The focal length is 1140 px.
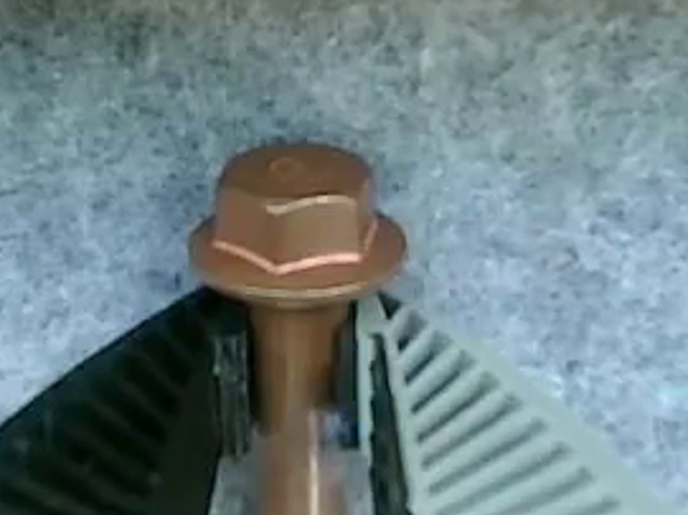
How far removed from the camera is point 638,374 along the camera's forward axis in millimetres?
120

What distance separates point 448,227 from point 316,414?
23 mm

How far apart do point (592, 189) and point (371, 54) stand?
2.5cm

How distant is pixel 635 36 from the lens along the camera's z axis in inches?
4.17

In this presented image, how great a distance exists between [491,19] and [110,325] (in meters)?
0.049

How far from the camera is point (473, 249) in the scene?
0.376ft

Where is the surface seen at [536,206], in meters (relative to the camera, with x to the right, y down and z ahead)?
(0.019, -0.005, 0.113)

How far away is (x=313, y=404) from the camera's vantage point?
0.115 meters

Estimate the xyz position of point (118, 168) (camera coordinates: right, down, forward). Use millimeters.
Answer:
(-22, -9, 111)

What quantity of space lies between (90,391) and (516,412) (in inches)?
1.49

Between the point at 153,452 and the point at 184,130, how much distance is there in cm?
3.0

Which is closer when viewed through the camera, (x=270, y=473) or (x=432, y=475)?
(x=432, y=475)

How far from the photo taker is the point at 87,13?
10.5 cm

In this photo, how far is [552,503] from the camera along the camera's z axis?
3.65 inches

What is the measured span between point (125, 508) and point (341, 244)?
2.9cm

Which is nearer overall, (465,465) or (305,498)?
(465,465)

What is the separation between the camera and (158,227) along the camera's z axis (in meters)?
0.113

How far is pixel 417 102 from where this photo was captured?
10.8cm

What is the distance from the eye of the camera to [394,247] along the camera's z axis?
0.107 metres

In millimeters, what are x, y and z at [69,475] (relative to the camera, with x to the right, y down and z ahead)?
(-22, 18, 96)
